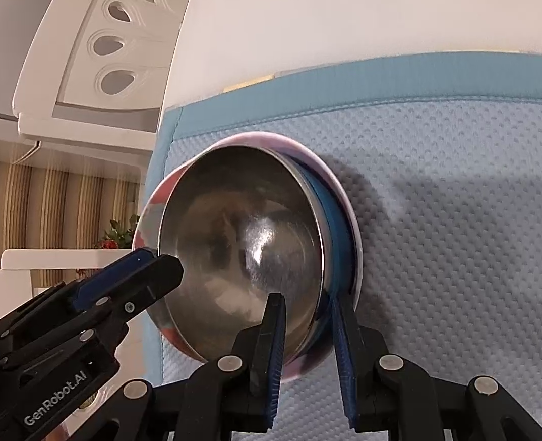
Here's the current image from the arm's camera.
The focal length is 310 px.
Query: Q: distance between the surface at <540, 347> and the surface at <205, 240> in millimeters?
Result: Approx. 201 mm.
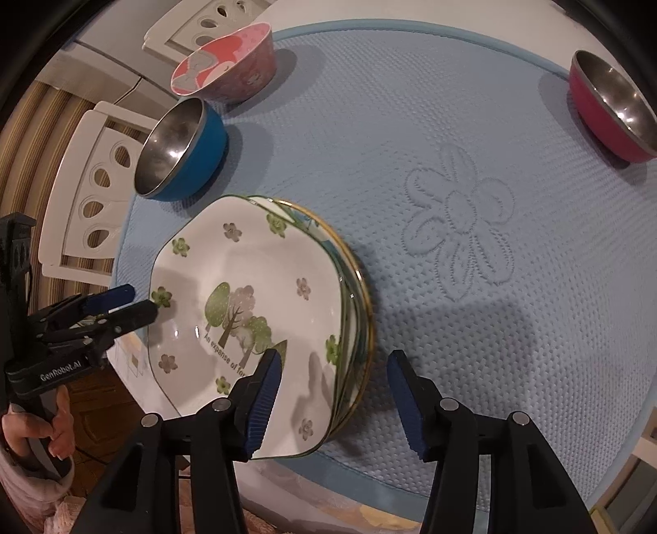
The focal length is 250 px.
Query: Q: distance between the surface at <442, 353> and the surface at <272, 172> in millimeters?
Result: Approx. 186 mm.
